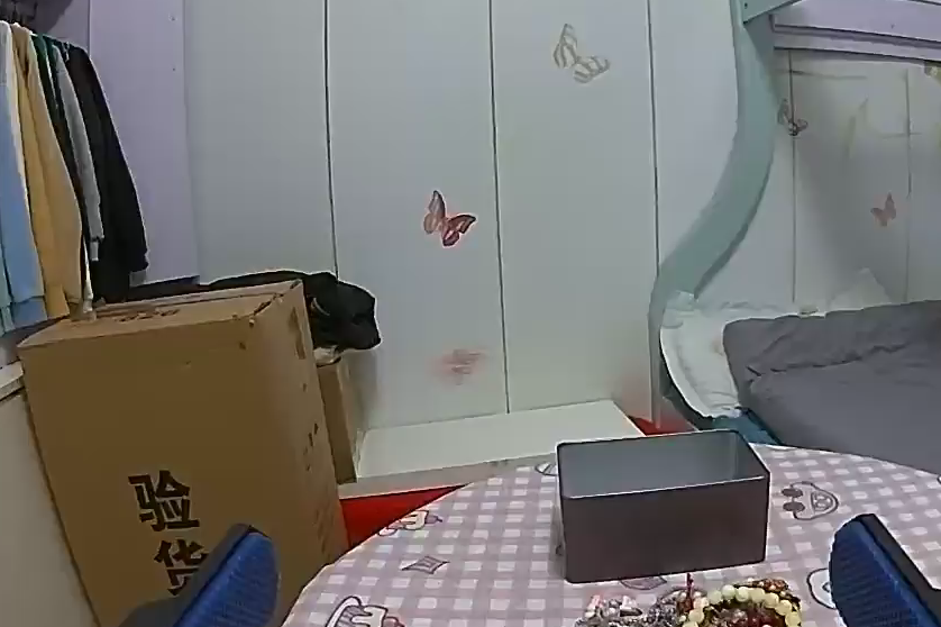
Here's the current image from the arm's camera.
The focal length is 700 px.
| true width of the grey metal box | 0.14 m. |
